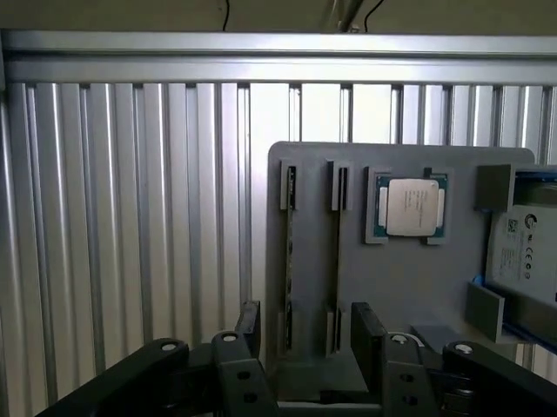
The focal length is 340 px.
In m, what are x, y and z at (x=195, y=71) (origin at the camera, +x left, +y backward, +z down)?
(0.063, -0.260, -0.107)

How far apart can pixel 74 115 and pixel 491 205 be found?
0.319 meters

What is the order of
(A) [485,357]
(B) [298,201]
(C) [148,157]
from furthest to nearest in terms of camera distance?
(C) [148,157] → (B) [298,201] → (A) [485,357]

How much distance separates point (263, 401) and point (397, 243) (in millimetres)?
219

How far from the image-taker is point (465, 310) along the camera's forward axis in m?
0.274

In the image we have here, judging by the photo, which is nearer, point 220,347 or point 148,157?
point 220,347

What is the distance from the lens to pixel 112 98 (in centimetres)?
26.0

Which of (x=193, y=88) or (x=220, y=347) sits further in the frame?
(x=193, y=88)

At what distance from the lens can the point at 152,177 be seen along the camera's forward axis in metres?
0.267

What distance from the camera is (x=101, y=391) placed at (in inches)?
3.04

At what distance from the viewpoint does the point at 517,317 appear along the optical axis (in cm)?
23.3

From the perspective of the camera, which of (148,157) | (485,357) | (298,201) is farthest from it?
(148,157)

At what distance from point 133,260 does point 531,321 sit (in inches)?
11.29

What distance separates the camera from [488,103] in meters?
0.268

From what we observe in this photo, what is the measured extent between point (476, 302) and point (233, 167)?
21.4 cm

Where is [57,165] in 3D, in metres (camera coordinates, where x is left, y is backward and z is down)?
(0.171, -0.263, -0.037)

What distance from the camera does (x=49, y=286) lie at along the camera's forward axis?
0.890 ft

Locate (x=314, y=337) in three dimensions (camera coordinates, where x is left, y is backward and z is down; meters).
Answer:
(-0.029, -0.272, 0.100)

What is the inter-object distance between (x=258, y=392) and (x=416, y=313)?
0.764 feet

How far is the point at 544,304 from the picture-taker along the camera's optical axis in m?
0.211

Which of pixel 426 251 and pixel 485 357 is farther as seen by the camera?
pixel 426 251

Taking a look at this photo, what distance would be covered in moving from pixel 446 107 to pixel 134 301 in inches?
11.55

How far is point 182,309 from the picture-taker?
27.5cm
